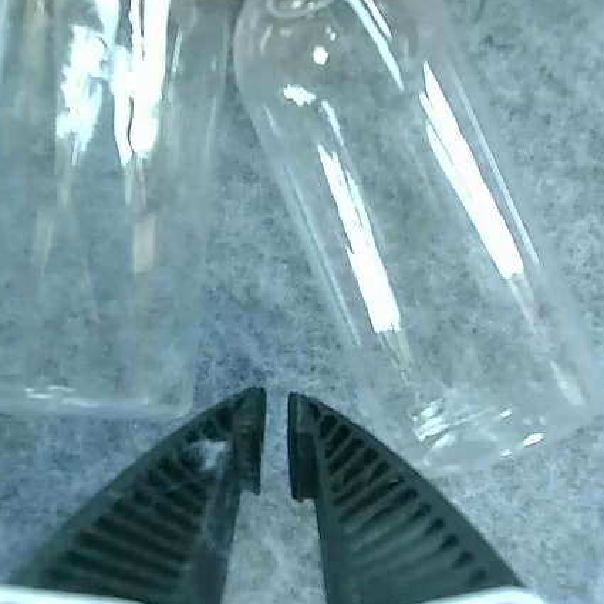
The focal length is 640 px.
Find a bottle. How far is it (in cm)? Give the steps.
Position in the image: (451, 309)
Edge pixels: (300, 235), (506, 156)
Size in pixels = sqrt((506 - 300)^2 + (235 - 156)^2) = 221 px
Real size: about 5.0 cm
Depth = focal length * real size / size in pixels = 640 * 5.0 / 221 = 14.5 cm
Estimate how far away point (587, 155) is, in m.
0.146
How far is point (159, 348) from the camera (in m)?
0.132
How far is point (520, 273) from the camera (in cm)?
14.2
